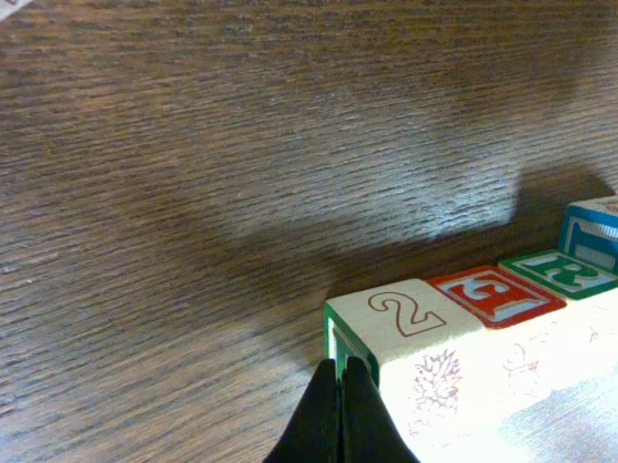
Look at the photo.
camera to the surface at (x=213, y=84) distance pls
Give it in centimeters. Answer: 8.8 cm
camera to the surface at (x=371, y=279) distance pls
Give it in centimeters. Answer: 11.8 cm
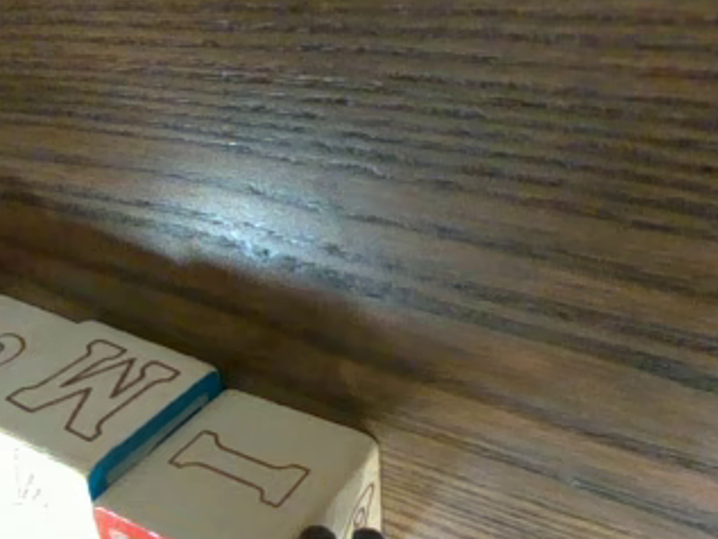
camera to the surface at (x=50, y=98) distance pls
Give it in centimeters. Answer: 11.4 cm
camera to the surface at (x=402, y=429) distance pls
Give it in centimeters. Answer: 10.6 cm
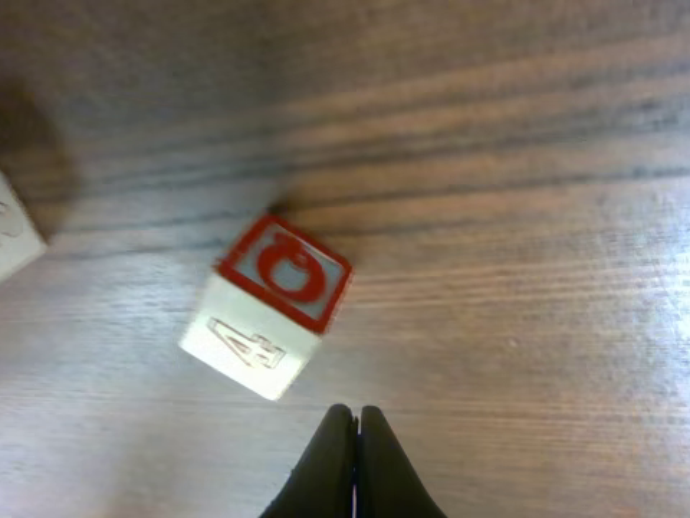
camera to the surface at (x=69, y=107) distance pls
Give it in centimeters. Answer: 12.7 cm
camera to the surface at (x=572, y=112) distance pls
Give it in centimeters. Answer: 9.3 cm
